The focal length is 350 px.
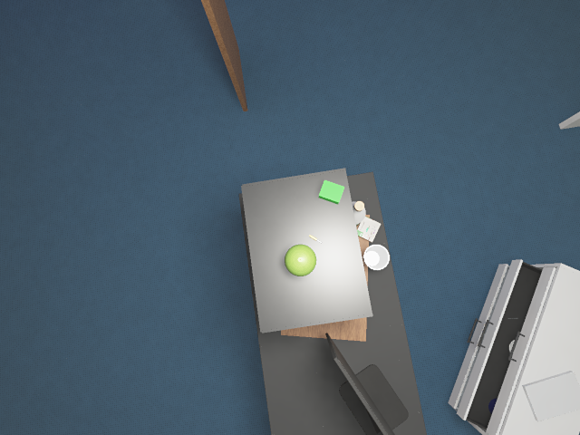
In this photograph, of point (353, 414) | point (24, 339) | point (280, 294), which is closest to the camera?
point (280, 294)

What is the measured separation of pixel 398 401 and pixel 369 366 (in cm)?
15.3

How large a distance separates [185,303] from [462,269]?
5.787 feet

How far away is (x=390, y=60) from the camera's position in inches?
96.61

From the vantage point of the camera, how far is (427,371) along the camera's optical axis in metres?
2.114

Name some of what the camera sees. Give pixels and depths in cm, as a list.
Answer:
- block (331, 192): 96.1 cm
- monitor (377, 393): 127.0 cm
- box (368, 229): 135.0 cm
- cup (376, 256): 135.5 cm

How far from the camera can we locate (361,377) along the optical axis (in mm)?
1281

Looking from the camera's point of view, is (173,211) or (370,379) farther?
(173,211)

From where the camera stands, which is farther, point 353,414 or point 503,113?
point 503,113

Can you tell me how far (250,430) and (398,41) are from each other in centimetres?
273.4

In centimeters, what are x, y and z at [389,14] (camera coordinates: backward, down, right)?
(-251.1, -144.7, 70.9)

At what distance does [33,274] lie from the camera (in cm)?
232.1

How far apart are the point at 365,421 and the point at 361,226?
2.310ft

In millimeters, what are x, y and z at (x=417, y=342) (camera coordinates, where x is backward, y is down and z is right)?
(-2143, 760, 776)

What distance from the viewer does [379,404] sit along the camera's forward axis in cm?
126.4

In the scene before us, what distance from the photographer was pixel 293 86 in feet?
8.053

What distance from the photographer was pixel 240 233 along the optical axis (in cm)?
230.2

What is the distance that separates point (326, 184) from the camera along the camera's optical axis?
966 millimetres
